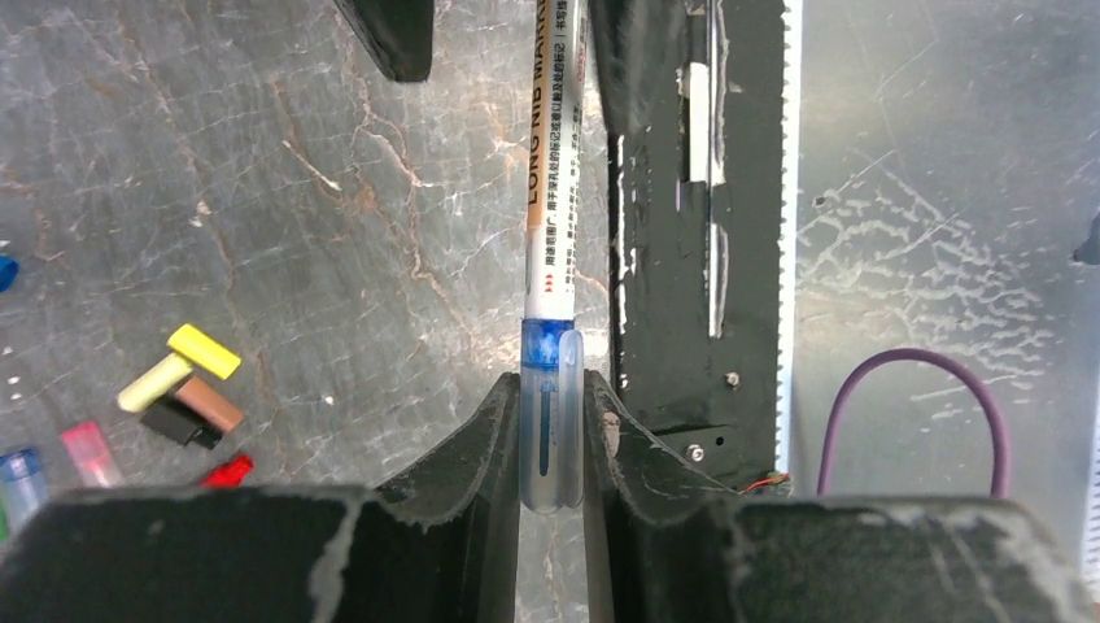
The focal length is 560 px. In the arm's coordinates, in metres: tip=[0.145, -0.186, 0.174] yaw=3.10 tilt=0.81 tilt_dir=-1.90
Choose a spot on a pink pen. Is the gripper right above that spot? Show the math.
Pink pen: pixel (86, 444)
Where the gripper would land: (466, 314)
Error right in the image ≈ -0.177 m
Error up in the image ≈ -0.051 m
Image right, in the arm's axes = (cos(yaw), sin(yaw)) = (cos(3.10), sin(3.10)) = (-0.999, 0.042)
Image up, in the arm's axes = (-sin(yaw), cos(yaw)) = (-0.042, -0.999)
Move = error right × image right + error up × image up = -0.177 × (-0.999, 0.042) + (-0.051) × (-0.042, -0.999) = (0.179, 0.044) m
Goal = tip + move = (0.145, -0.186) + (0.179, 0.044) = (0.324, -0.142) m
Distance to move = √(0.179² + 0.044²) = 0.184 m
Lined up (within 0.02 m)? 0.184 ≥ 0.02, so no
